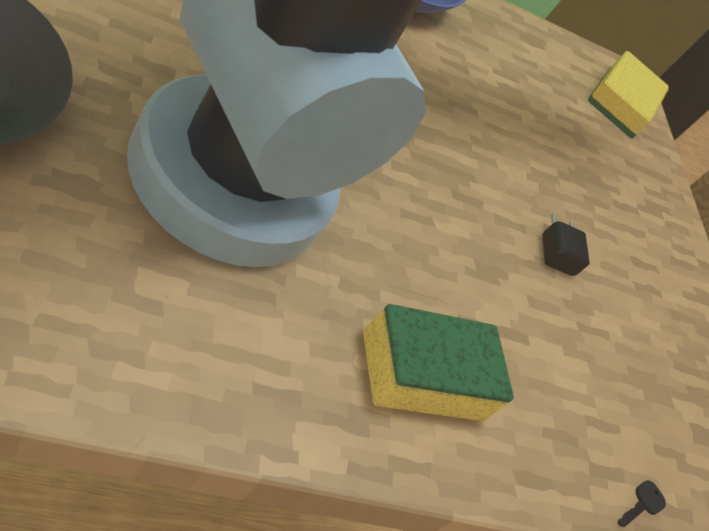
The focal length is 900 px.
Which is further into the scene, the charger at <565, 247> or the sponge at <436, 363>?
The charger

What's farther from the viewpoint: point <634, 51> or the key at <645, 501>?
Point <634, 51>

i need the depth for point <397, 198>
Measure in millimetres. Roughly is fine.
700 mm

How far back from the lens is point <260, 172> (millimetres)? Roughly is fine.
508 mm

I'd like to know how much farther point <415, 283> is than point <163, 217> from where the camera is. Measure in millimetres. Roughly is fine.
95 mm

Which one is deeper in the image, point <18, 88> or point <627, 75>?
Point <627, 75>

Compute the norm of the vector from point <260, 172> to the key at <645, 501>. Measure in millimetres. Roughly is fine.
366 mm

